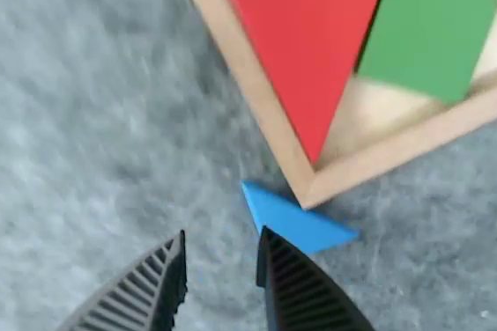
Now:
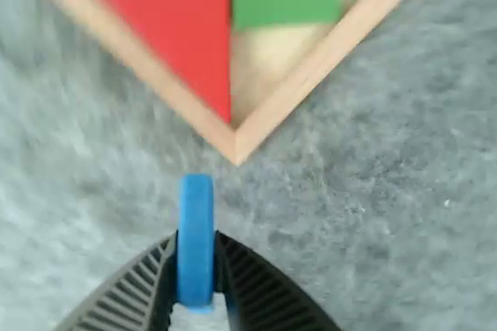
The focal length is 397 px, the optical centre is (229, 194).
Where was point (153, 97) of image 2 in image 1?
[237, 102]
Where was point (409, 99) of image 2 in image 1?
[487, 198]
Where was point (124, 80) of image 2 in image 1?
[214, 74]
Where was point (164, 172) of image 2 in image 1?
[214, 183]
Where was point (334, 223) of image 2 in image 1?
[367, 296]
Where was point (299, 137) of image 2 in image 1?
[369, 197]
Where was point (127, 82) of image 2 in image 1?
[216, 77]
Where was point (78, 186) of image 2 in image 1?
[114, 166]
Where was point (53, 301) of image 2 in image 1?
[27, 281]
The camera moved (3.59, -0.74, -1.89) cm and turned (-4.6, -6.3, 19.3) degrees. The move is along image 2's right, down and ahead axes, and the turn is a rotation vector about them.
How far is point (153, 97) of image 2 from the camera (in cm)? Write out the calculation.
In image 1: (237, 102)
Lens distortion: small
Corrected for the turn = (237, 102) rotated by (4.6, 6.3, -19.3) degrees = (244, 63)
Parallax in x = 244 - 153 = 91 px
Pixels from centre = 244 - 229 = 15 px
Depth = (focal length * move right - pixels from centre * move ahead) / parallax = (397 * 3.59 - 15 * (-1.89)) / 91 = (1425.23 - (-28.35)) / 91 = 1453.58 / 91 = 16.0 cm
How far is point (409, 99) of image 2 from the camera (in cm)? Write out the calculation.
In image 1: (487, 198)
Lens distortion: small
Corrected for the turn = (487, 198) rotated by (4.6, 6.3, -19.3) degrees = (537, 64)
Parallax in x = 537 - 409 = 128 px
Pixels from centre = 537 - 229 = 308 px
Depth = (focal length * move right - pixels from centre * move ahead) / parallax = (397 * 3.59 - 308 * (-1.89)) / 128 = (1425.23 - (-582.12)) / 128 = 2007.35 / 128 = 15.7 cm
